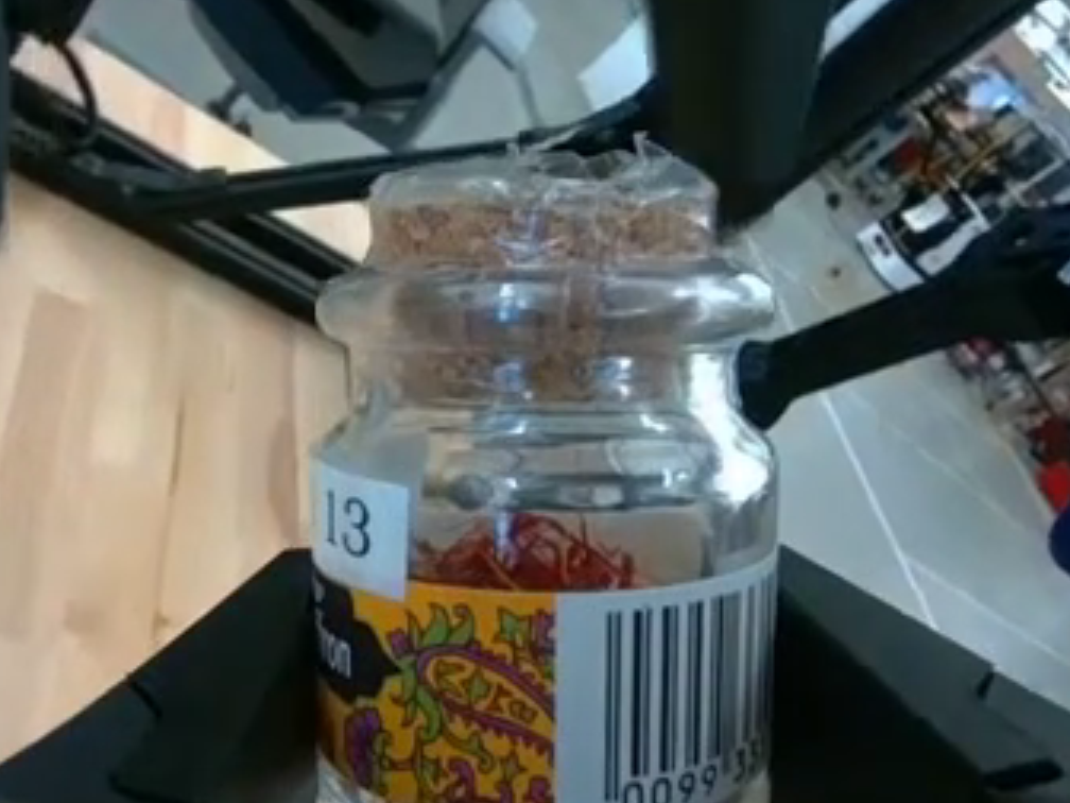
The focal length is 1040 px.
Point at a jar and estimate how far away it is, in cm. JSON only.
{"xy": [539, 466], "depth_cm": 7.3}
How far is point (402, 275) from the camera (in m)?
0.078
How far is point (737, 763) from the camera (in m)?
0.081
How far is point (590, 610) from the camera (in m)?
0.072
